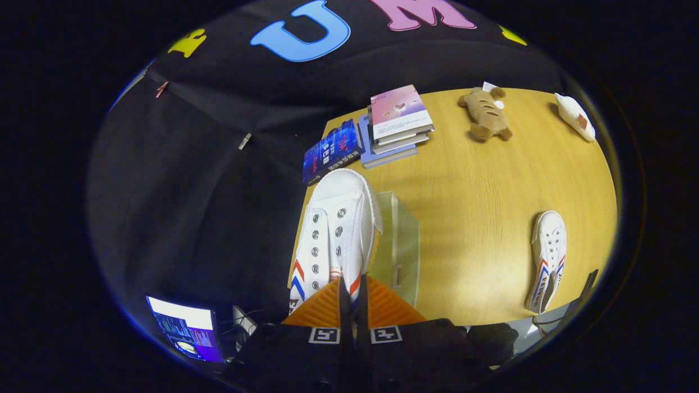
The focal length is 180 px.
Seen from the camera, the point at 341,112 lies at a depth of 0.84 meters.
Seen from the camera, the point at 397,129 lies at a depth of 0.43 meters.
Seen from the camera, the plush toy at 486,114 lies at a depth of 0.33 meters.
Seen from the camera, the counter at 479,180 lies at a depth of 0.35 meters.
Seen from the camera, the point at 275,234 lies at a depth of 0.97 meters.
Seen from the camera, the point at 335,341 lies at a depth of 0.05 meters.
